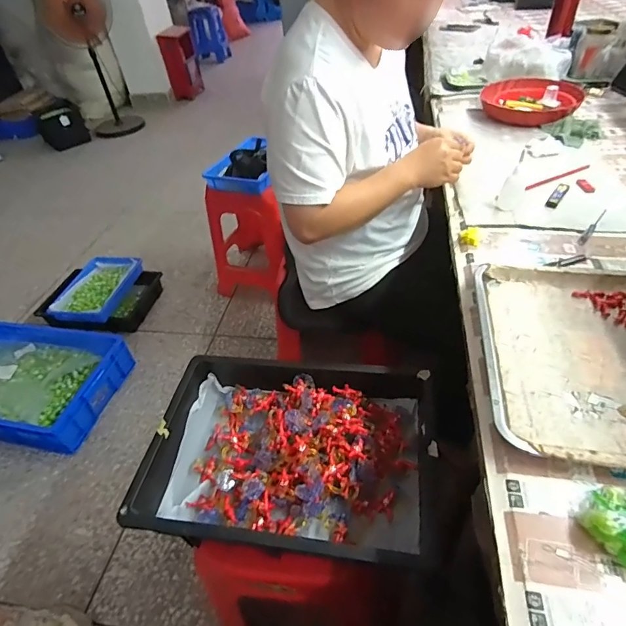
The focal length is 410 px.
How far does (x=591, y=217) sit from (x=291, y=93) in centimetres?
55.7

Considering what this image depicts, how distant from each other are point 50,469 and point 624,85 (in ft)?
6.372

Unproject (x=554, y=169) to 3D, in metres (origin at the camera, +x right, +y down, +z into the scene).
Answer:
(0.494, -0.293, 0.846)

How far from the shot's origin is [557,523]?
0.381 m

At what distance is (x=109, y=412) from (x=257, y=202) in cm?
88.1

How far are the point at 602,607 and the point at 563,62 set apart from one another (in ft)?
4.247

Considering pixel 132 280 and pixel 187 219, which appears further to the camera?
pixel 187 219

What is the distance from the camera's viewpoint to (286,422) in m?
0.672

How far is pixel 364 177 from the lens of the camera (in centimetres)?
74.8

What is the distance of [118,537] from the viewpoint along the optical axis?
108.2cm

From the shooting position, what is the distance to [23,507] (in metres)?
1.167

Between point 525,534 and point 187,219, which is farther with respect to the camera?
point 187,219

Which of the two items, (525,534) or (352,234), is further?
(352,234)

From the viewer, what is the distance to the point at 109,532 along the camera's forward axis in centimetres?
110.3

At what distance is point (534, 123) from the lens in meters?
1.000

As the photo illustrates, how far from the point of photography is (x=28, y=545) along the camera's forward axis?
1.095 m

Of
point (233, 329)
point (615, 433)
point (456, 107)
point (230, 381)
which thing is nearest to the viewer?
point (615, 433)

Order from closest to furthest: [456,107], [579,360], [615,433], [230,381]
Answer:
[615,433], [579,360], [230,381], [456,107]

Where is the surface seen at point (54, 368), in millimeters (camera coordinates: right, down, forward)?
(-907, 196, 1451)

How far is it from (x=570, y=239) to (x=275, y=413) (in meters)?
0.576

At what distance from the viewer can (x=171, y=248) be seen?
199.4 cm

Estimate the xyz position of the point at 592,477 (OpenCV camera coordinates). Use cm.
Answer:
(27.8, 16.4, 41.1)

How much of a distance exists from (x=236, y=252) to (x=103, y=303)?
23.90 inches
